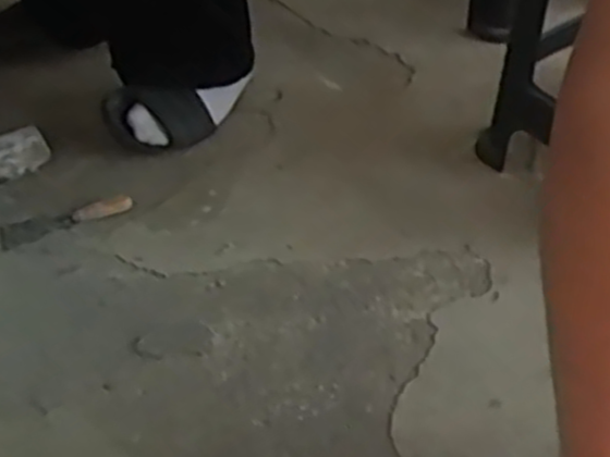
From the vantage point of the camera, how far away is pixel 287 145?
4.366 ft

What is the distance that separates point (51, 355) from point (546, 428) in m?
0.569

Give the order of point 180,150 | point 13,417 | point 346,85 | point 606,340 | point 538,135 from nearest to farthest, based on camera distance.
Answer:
1. point 606,340
2. point 13,417
3. point 538,135
4. point 180,150
5. point 346,85

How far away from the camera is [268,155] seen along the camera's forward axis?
131.3cm

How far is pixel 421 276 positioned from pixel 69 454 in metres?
0.477

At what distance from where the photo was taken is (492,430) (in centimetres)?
90.8

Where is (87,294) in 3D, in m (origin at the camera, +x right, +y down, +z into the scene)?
(-0.281, 0.085, 1.109)

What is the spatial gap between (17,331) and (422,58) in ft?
2.765

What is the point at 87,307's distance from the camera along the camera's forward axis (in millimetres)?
1089

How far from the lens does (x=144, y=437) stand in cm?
93.0

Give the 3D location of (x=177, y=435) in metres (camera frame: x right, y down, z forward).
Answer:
(-0.139, 0.225, 0.930)

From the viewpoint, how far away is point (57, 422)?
950mm

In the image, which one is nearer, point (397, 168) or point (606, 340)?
point (606, 340)

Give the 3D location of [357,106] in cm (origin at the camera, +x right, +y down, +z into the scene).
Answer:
(8.7, -20.2, 142.2)

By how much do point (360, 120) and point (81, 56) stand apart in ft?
1.788

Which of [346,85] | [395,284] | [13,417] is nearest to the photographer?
[13,417]

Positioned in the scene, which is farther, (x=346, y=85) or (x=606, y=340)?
(x=346, y=85)

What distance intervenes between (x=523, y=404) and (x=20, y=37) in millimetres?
1130

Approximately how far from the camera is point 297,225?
118.0 centimetres

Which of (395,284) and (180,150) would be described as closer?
(395,284)

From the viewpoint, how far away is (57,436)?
0.933 metres

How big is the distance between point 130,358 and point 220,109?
48.6cm

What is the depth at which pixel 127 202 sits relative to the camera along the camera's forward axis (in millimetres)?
1233
